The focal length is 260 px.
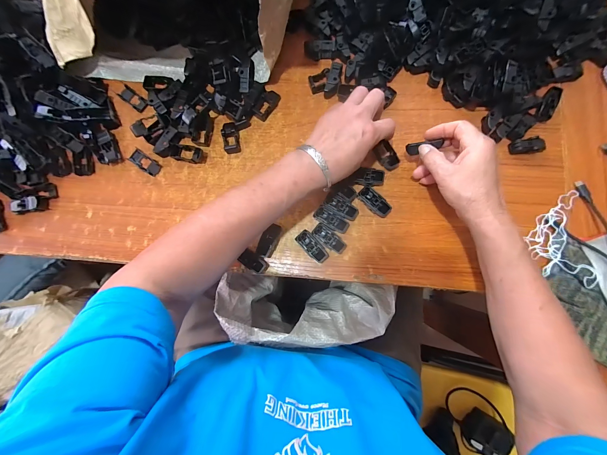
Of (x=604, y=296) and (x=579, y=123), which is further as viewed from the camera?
(x=579, y=123)

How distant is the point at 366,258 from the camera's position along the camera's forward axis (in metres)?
0.37

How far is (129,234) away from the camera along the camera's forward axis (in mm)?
400

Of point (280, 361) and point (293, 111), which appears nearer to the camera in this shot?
point (280, 361)

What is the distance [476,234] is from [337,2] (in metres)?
0.39

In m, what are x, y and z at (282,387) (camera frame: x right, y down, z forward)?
(-0.023, 0.175, 0.280)

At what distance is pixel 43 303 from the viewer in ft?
1.46

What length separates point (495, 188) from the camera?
0.931 ft

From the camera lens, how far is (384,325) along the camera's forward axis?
413 mm

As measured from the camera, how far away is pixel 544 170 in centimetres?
36.8

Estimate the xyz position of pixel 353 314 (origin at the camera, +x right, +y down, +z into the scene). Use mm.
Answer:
(86, 149, 440)

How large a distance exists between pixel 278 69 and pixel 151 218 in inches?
12.24

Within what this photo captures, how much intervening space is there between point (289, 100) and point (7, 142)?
429 millimetres

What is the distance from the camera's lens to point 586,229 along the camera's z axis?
1.166 ft

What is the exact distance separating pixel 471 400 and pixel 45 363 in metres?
0.81

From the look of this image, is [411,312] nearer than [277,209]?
No

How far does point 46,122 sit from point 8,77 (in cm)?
6.8

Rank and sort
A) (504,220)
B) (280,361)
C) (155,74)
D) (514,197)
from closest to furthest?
1. (504,220)
2. (280,361)
3. (514,197)
4. (155,74)

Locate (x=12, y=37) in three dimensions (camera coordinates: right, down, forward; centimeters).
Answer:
(-42.5, -27.8, 37.6)

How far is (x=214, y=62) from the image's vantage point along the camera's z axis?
0.37 m

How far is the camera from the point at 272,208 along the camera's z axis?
290 mm

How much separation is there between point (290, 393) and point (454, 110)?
0.45 metres

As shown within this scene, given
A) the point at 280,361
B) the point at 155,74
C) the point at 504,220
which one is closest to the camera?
the point at 504,220
